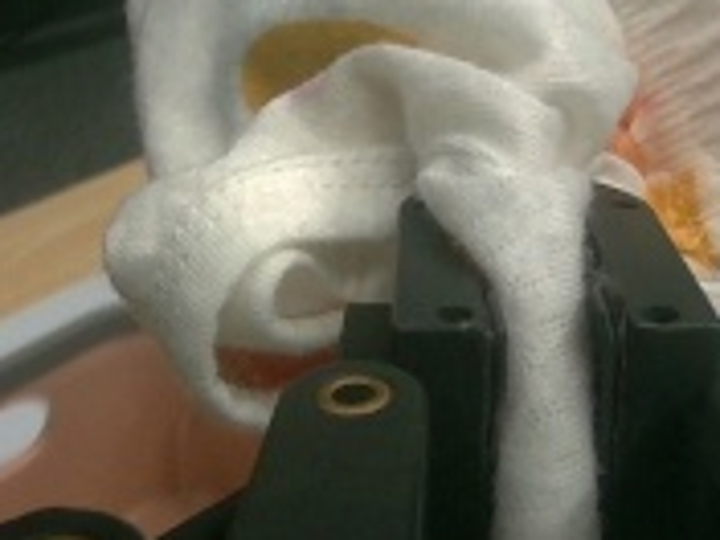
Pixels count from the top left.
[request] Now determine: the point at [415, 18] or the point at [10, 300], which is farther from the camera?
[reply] the point at [10, 300]
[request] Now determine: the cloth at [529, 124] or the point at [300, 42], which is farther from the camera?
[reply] the point at [300, 42]
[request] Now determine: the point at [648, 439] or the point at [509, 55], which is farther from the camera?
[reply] the point at [509, 55]
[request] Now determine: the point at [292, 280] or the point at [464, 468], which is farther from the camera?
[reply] the point at [292, 280]
